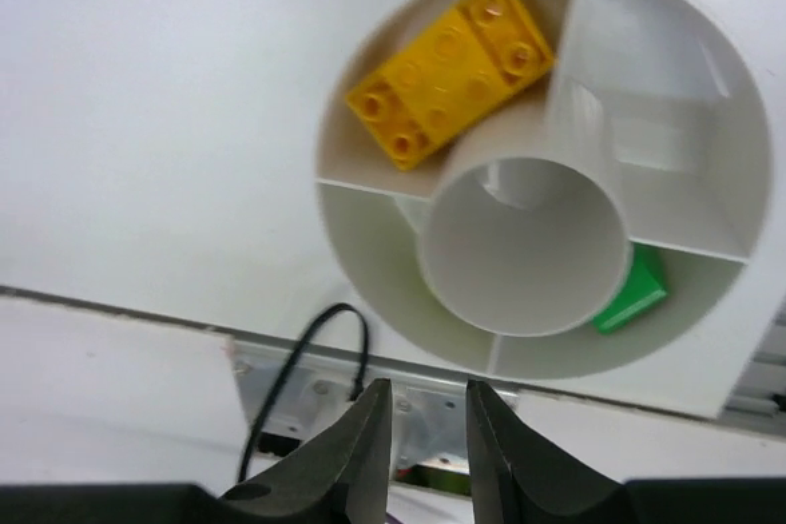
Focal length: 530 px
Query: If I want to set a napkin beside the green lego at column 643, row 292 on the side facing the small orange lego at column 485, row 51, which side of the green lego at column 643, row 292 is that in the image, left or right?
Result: Left.
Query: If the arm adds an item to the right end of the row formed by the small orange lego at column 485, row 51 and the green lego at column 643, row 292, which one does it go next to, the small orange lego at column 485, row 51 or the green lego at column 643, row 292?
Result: The green lego.
